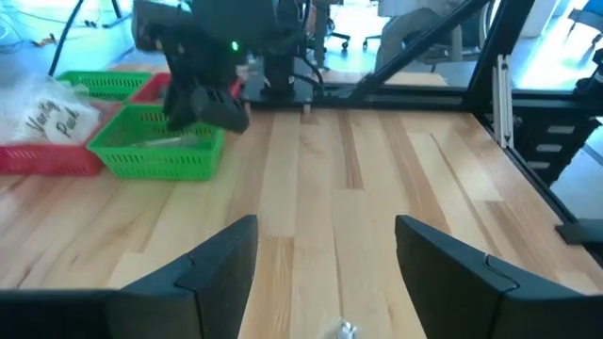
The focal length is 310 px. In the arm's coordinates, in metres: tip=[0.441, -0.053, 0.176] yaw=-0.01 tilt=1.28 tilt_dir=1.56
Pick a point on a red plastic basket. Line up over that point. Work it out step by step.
Red plastic basket: pixel (25, 159)
Where the gripper would land: below the image
Gap right in the image ≈ -0.357 m
Gap up in the image ≈ 0.233 m
Image right, in the arm's axes = (cos(yaw), sin(yaw)) = (cos(-0.01), sin(-0.01)) = (1.000, -0.010)
Image up, in the arm's axes = (-sin(yaw), cos(yaw)) = (0.010, 1.000)
Move = gap right · image right + gap up · image up = -0.357 · (1.000, -0.010) + 0.233 · (0.010, 1.000) = (-0.355, 0.237) m
Goal = tip + move = (0.441, -0.053) + (-0.355, 0.237) = (0.086, 0.184) m
Distance to move = √((-0.355)² + 0.237²) = 0.427 m
Lined up before the move (within 0.02 m)? 0.427 ≥ 0.02, so no
